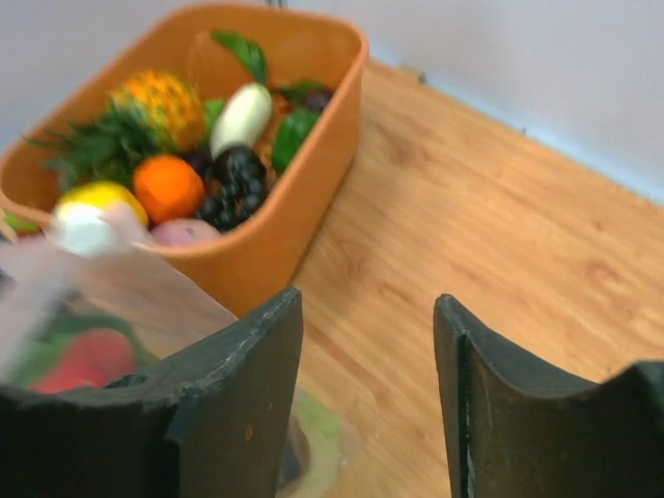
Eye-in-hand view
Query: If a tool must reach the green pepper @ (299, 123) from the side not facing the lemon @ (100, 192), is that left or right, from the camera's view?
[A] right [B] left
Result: A
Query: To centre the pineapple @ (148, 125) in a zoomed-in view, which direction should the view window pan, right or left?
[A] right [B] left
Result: B
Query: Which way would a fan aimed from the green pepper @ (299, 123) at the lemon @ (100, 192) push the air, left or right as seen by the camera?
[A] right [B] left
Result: B
